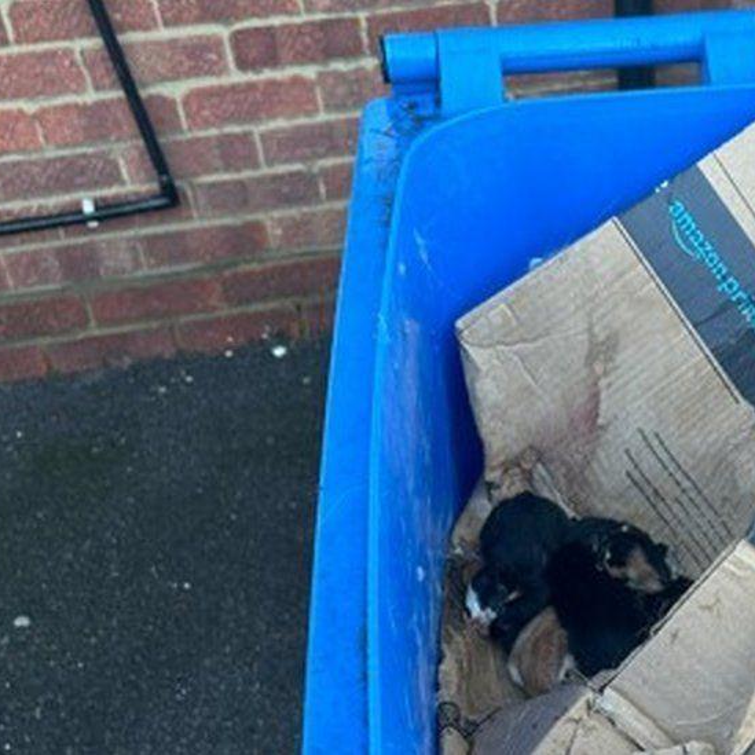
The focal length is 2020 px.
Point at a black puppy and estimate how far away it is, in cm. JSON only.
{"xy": [609, 590], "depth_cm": 203.5}
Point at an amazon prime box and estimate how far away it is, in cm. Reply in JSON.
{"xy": [739, 305], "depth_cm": 207.3}
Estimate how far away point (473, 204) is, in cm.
211.7
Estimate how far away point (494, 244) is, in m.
2.152
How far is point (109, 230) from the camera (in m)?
2.851
